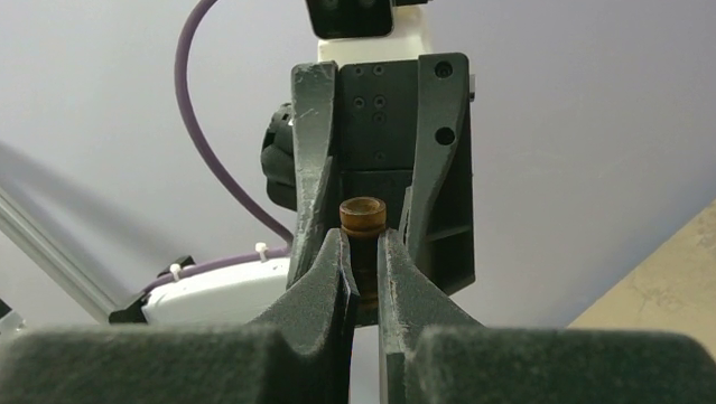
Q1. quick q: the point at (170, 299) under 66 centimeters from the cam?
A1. yes

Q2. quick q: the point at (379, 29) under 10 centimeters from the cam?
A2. no

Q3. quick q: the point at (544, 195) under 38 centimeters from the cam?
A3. no

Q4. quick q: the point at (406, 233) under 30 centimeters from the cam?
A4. yes

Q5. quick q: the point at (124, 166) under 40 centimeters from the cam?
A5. no

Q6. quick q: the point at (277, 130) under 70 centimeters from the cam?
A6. yes

